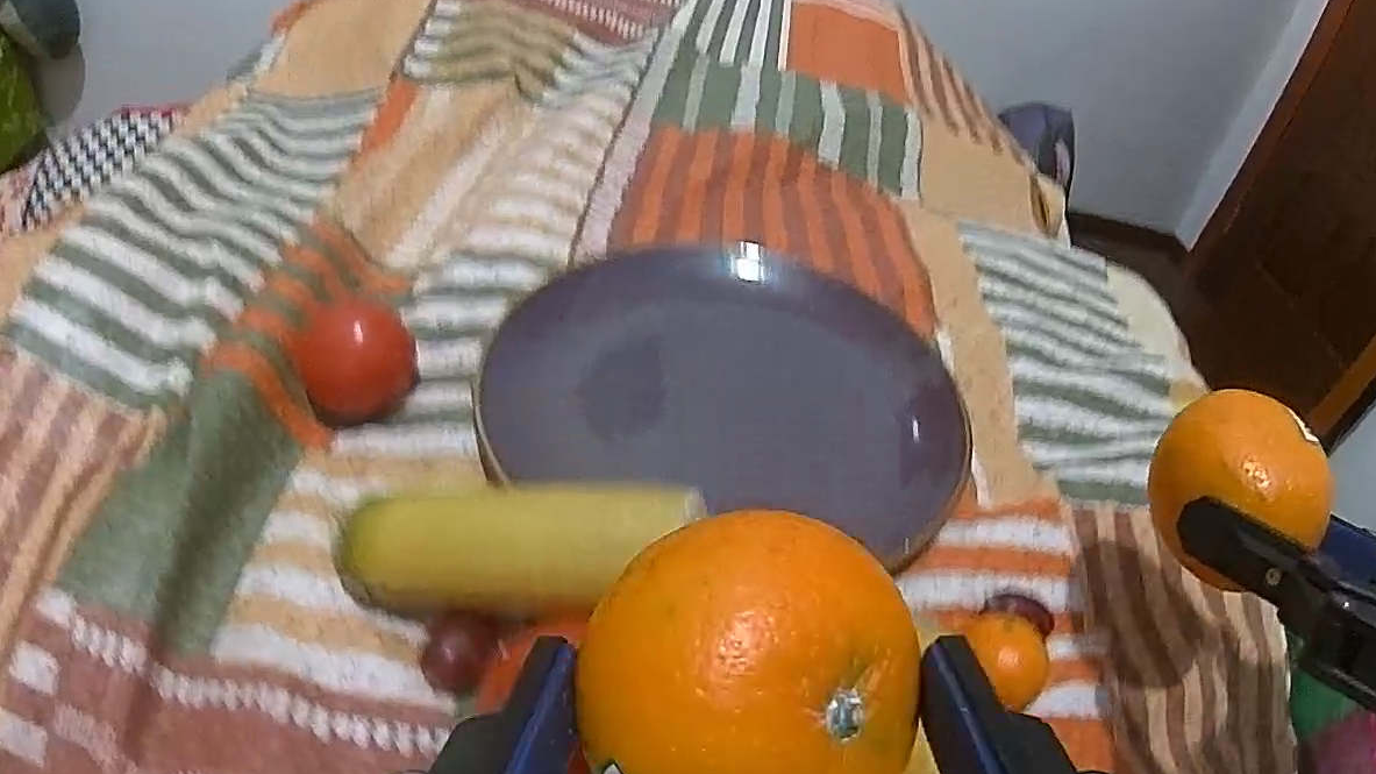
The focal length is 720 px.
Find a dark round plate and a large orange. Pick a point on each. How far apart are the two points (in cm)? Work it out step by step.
Dark round plate: at (738, 376), depth ≈ 29.8 cm
Large orange: at (750, 660), depth ≈ 9.8 cm
Gap across the image ≈ 6.6 cm
Depth gap = 29.8 − 9.8 = 20.0 cm
Total distance = √(gap across the image² + depth gap²) = √(6.6² + 20.0²) = 21.1 cm
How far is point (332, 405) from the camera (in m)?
0.237
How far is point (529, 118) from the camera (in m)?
0.418
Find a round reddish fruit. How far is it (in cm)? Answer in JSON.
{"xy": [356, 355], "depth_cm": 23.4}
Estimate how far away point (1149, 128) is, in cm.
161.6
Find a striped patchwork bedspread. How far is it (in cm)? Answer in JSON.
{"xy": [162, 565], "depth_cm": 15.9}
